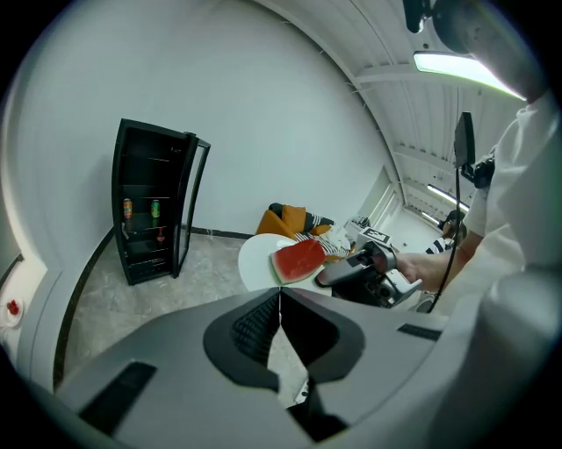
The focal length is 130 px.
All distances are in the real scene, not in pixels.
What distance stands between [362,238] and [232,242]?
1.61 metres

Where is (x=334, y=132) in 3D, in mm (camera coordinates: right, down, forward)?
(723, -1259, 1545)

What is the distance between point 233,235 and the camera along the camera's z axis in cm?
170.0

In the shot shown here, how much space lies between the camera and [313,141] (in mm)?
1502

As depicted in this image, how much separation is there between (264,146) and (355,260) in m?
1.45

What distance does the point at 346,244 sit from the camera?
2107 millimetres

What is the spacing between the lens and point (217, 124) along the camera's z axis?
3.252 ft

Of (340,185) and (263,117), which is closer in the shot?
(263,117)

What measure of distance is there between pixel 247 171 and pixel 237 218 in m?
0.59

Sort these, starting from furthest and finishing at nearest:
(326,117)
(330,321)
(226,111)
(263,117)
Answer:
1. (326,117)
2. (263,117)
3. (226,111)
4. (330,321)

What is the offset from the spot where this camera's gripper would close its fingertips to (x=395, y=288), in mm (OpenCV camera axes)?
(175, 52, 52)

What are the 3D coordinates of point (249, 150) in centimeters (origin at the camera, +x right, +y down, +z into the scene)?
(-33.1, -77.0, 126.0)

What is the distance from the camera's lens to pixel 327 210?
2313 millimetres

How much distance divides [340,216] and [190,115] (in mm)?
2797

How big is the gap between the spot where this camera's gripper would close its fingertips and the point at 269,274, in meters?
0.07

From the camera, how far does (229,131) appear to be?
1080mm

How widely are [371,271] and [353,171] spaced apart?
242.6 centimetres

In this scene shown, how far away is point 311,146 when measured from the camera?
1522 millimetres

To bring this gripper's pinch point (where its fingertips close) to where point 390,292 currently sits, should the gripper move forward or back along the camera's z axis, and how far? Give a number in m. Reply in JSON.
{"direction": "forward", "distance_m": 0.058}

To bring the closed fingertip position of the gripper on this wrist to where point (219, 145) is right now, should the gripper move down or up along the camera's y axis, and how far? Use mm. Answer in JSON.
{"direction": "up", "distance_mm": 820}

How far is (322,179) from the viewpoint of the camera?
1.88m

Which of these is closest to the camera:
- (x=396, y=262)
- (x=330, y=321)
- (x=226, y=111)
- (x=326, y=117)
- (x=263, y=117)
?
(x=330, y=321)

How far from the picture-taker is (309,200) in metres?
1.98

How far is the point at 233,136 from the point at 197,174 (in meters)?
0.55

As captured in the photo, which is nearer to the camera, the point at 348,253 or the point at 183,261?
the point at 183,261

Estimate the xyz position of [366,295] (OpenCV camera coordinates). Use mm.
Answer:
(154, 131, 199)

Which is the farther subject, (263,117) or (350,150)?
(350,150)
